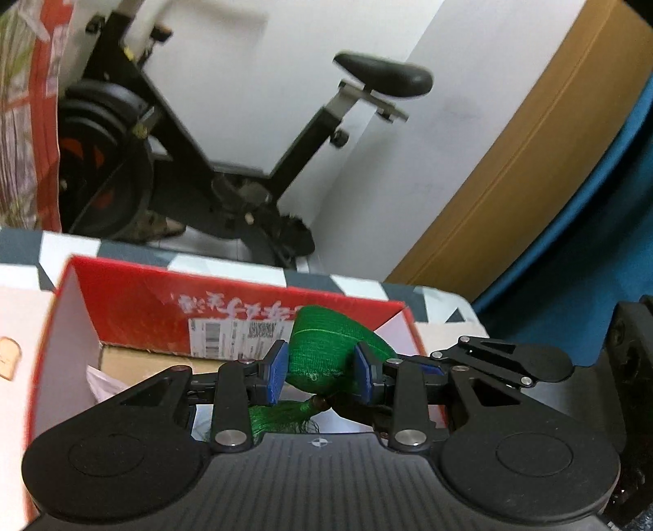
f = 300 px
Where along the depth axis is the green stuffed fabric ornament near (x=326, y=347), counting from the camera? About 5.8 inches from the camera.
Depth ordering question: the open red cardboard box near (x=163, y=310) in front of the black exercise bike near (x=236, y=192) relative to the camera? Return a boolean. True
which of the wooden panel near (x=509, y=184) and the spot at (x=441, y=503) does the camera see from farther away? I think the wooden panel near (x=509, y=184).
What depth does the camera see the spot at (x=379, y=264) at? The depth is 32.8 inches.
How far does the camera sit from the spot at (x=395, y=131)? The depth is 33.2 inches.
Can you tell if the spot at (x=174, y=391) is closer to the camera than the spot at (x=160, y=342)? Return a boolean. True
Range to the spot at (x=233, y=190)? The depth is 22.6 inches.
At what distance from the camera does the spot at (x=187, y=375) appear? About 3.4 inches from the camera.
